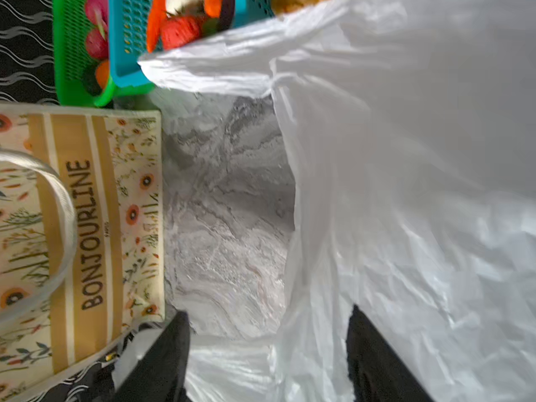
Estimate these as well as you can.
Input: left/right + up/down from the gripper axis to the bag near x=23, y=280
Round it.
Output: Left: 31 cm, then down: 20 cm
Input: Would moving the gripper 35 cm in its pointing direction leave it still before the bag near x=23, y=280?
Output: Nope
